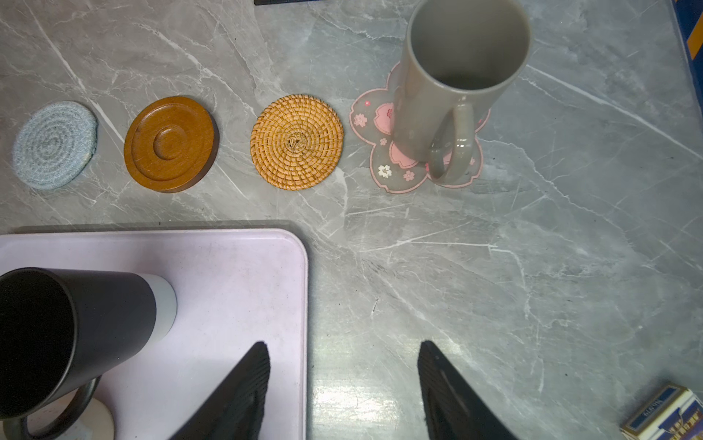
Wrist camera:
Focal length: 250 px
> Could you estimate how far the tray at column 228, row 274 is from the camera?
10.4 in
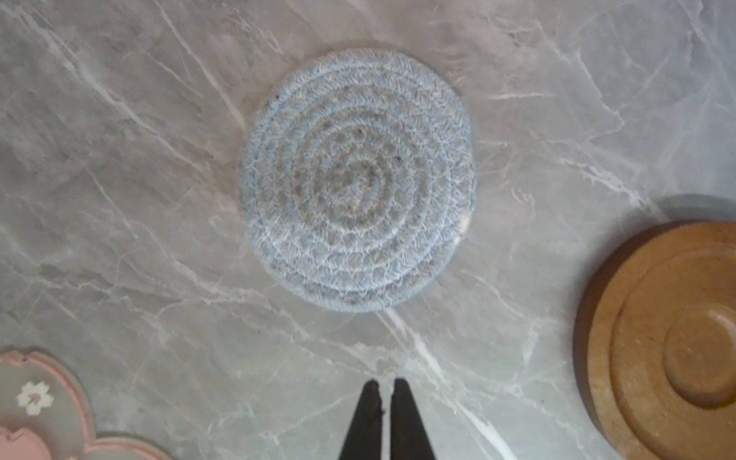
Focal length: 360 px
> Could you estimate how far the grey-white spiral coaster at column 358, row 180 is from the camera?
6.4 in
